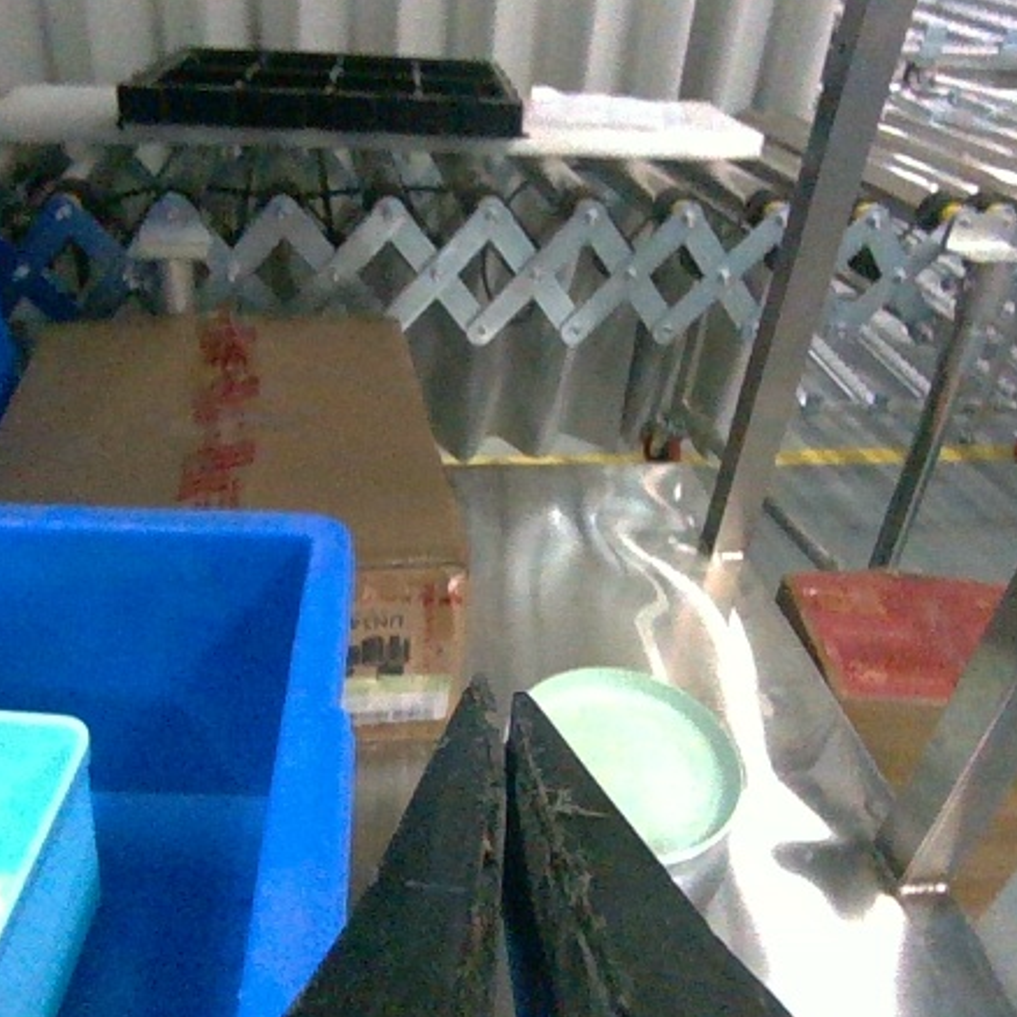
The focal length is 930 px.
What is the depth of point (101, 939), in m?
0.415
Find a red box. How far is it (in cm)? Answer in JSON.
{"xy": [918, 628], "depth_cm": 100.8}
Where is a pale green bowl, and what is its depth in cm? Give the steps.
Position in the image: (639, 755)
Edges: (591, 667), (724, 837)
Span in pixels = sqrt((724 - 591)^2 + (837 - 667)^2) = 216 px
Real span ≈ 18.0 cm
Depth = focal length * real span / span in pixels = 930 * 18.0 / 216 = 77.5 cm
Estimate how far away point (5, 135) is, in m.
1.071
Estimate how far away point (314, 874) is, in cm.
26.3
